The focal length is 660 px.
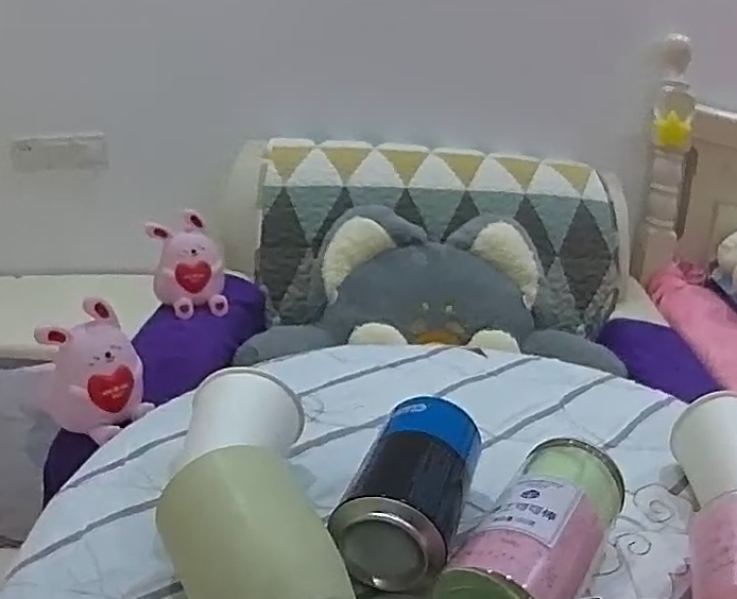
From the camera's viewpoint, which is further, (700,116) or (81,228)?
(81,228)

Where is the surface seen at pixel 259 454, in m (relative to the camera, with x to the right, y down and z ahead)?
(-0.053, 0.076, 0.314)

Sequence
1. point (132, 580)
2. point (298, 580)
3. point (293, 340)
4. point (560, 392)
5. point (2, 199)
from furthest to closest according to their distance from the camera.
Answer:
point (2, 199), point (293, 340), point (560, 392), point (132, 580), point (298, 580)

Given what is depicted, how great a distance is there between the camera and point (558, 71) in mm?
1234

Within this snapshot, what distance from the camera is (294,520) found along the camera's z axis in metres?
0.285

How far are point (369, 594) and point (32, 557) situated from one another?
19.6cm

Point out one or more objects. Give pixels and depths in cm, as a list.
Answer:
- pink-green jar (527, 558): 26.9 cm
- green cup (256, 574): 25.4 cm
- white paper cup (242, 409): 37.2 cm
- blue-black can (410, 499): 31.0 cm
- pink cup (734, 568): 28.0 cm

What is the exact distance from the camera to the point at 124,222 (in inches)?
55.44

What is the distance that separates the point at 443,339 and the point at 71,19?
1.031 meters

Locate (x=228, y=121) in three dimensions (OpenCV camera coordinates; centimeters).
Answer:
(-27.9, -37.7, 131.3)

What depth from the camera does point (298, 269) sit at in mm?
1161

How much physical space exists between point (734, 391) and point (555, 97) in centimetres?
66.5

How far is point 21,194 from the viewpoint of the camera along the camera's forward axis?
1392mm

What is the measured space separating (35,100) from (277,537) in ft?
4.502

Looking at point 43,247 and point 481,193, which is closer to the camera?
point 481,193

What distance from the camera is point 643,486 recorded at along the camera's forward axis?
421 mm

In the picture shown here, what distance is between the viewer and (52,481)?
673mm

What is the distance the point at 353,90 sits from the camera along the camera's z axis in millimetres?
1280
